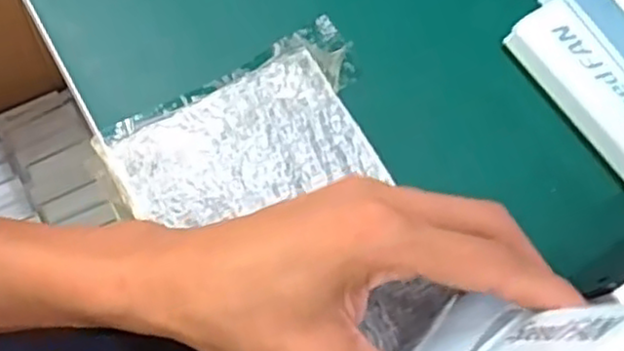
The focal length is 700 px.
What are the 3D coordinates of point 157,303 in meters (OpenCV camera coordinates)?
(-0.060, 0.050, 0.269)

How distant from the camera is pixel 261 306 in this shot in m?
0.26

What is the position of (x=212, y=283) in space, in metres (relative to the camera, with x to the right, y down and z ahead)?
(-0.039, 0.041, 0.265)

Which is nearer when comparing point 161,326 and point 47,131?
point 161,326

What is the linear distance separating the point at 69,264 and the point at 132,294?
31 mm

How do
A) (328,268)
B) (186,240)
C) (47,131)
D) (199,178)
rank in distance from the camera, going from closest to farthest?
(328,268) < (186,240) < (199,178) < (47,131)

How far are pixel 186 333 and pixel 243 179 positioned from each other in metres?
0.09

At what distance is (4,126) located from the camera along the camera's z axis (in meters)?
0.98

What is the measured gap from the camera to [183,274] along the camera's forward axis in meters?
0.27

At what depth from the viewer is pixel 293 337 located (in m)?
0.26

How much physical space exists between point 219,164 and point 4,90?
0.71m

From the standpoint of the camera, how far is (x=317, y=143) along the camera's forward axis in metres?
0.35

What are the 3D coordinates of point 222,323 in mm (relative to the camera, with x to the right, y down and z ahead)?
(-34, 55, 262)

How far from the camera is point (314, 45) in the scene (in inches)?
14.84

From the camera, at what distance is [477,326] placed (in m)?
0.29

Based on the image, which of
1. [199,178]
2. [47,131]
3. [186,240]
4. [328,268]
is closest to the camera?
[328,268]

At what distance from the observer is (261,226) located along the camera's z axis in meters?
0.28

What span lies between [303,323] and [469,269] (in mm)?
62

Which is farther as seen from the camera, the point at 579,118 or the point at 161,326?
the point at 579,118

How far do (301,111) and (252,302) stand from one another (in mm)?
126

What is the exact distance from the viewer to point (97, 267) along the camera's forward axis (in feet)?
0.91

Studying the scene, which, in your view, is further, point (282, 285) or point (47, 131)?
point (47, 131)
